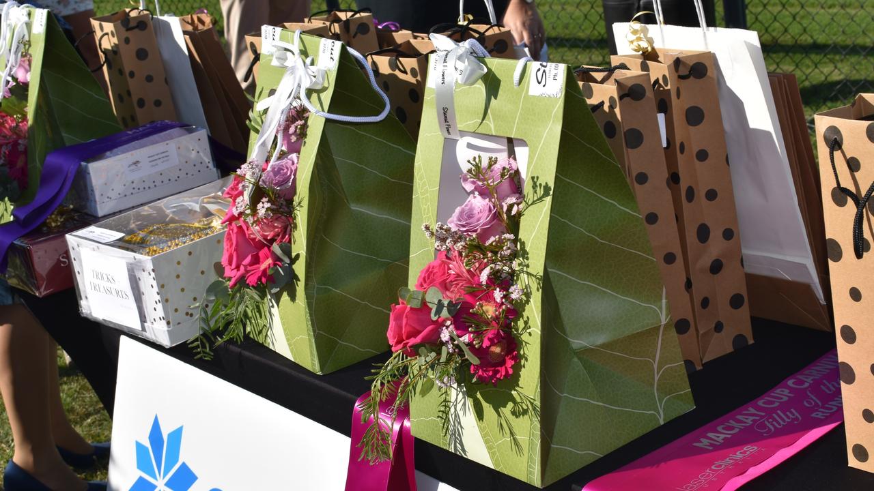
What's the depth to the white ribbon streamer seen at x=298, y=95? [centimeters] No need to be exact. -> It's about 132 cm away.
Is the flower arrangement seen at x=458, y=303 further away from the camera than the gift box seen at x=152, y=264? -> No
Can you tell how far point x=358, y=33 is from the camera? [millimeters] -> 1498 mm, roughly.
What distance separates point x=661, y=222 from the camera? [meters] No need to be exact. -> Somewhere near 1.17 m.
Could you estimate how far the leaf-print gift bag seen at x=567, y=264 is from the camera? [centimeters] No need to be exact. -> Depth: 108 cm.
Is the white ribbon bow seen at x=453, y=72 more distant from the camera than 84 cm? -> Yes
